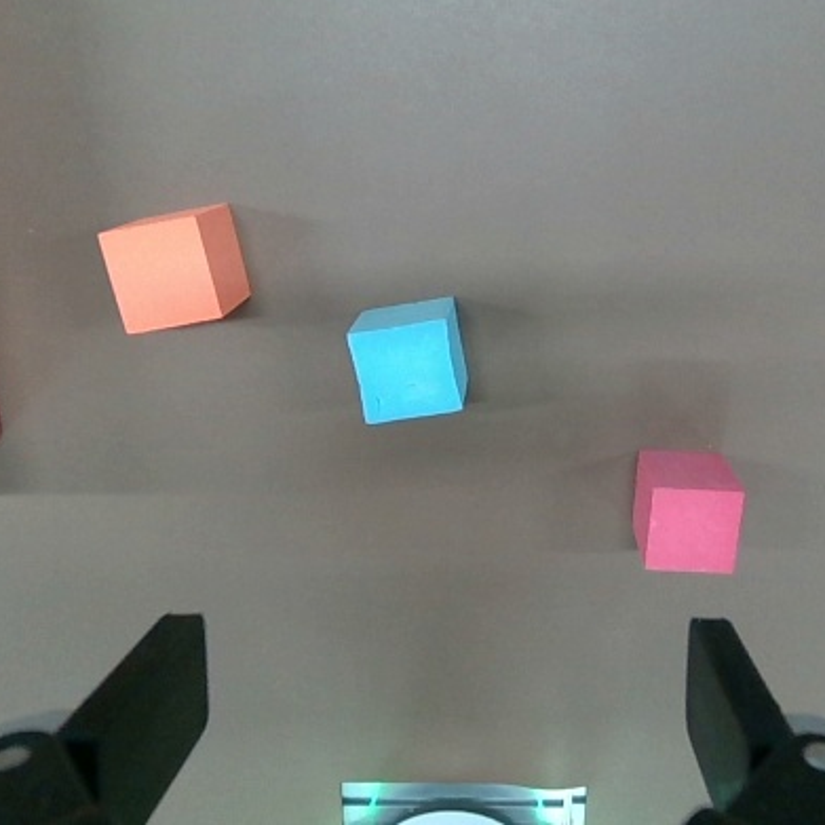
- Suppose someone at the camera is told the orange cube at (174, 264) is rightward of the red cube at (693, 509). Were they told the truth?
= no
- If I put my fingers on the right side of the red cube at (693, 509), from the camera's view, are they between the red cube at (693, 509) and the orange cube at (174, 264)?
= no
